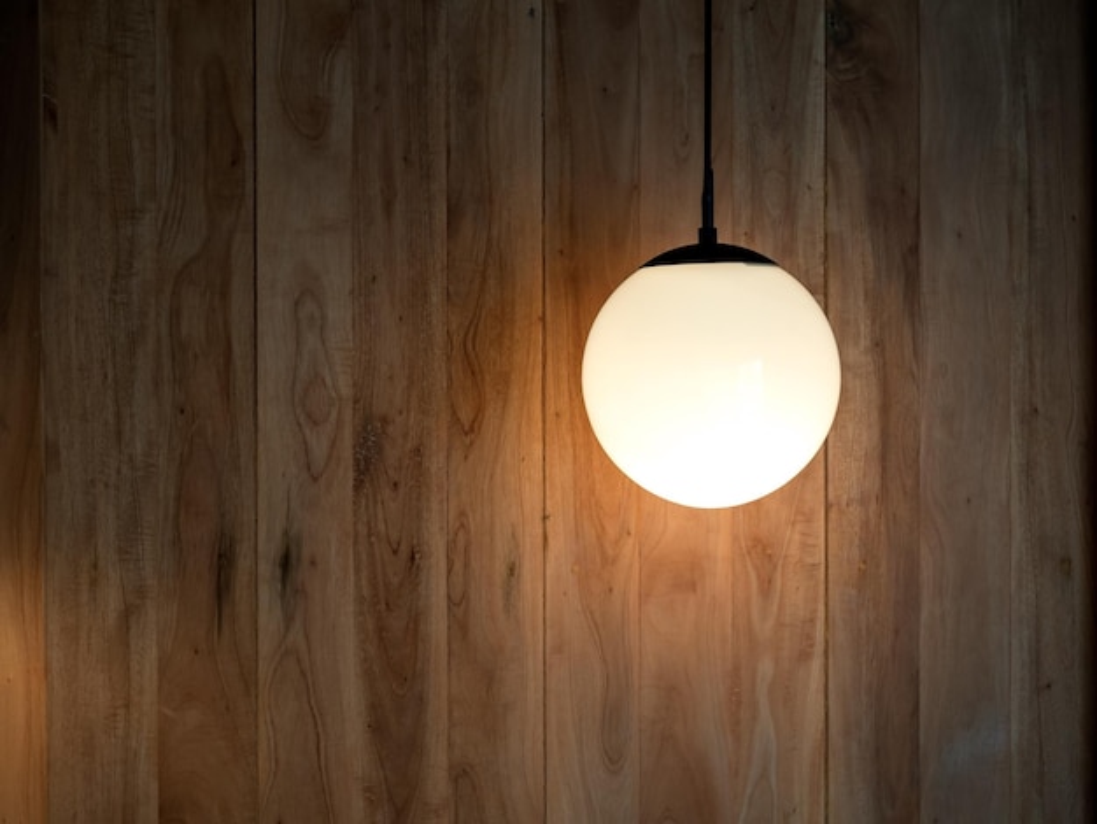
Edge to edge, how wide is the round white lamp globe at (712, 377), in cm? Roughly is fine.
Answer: 25 cm.
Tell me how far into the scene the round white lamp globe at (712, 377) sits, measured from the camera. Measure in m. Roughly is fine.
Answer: 1.54 m.
